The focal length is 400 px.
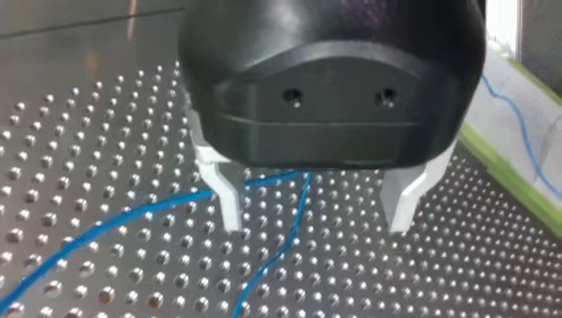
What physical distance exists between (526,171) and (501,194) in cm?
8.3

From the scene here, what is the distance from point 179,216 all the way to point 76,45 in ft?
0.550

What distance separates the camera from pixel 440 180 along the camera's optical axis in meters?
0.430

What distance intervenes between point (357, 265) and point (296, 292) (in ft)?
0.203

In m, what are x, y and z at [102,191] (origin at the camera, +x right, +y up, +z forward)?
(-0.121, -0.013, 0.267)

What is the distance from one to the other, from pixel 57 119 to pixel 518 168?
51.0cm

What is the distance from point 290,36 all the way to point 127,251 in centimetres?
21.8

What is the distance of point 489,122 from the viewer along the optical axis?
21.47 inches

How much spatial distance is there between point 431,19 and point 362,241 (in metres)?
0.279

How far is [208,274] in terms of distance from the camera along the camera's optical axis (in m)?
0.266

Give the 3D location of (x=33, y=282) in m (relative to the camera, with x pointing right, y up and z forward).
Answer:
(-0.138, -0.061, 0.222)

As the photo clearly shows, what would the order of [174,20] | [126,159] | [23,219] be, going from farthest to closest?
1. [174,20]
2. [126,159]
3. [23,219]

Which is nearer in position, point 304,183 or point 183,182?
point 183,182

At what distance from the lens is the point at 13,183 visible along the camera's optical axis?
0.246 meters

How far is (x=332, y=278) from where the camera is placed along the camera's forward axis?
0.306 meters

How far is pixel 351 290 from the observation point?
307 mm

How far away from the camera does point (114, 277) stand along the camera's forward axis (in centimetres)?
24.1

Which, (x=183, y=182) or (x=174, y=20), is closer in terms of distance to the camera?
(x=183, y=182)

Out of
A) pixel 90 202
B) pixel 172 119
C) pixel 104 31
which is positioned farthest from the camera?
pixel 104 31

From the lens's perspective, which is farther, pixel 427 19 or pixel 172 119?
pixel 172 119

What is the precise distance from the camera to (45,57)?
0.305 meters

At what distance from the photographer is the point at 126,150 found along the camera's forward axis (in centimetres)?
29.1

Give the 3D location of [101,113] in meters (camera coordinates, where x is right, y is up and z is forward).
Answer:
(-0.136, 0.043, 0.299)
